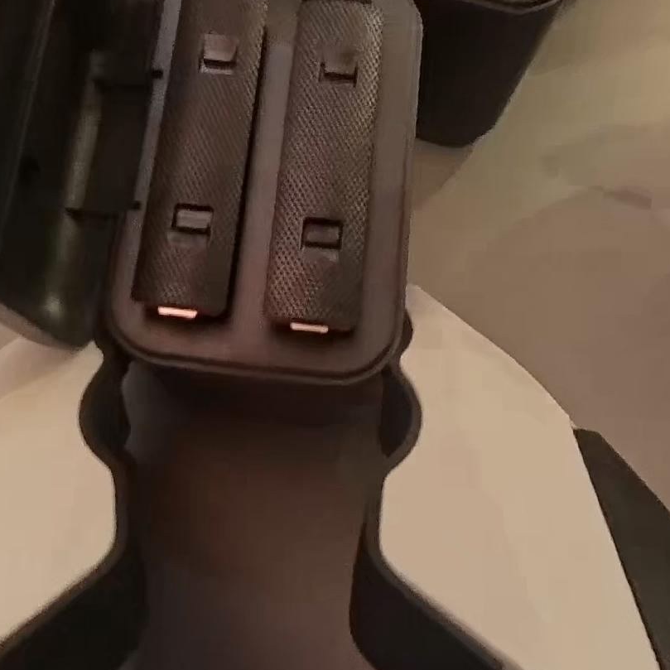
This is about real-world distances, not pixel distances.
The distance of the spot at (133, 562) from the spot at (414, 524) is about 3 centimeters.
From the viewpoint of this photo, the spot at (414, 524) is 8 centimeters away.
Between the spot at (243, 338) and the spot at (133, 562), the greater distance from the camera belongs to the spot at (243, 338).
From the lens, the spot at (513, 563) is about 8 centimeters away.
The estimated distance from the spot at (243, 338) to the spot at (624, 25) is 15 centimeters.
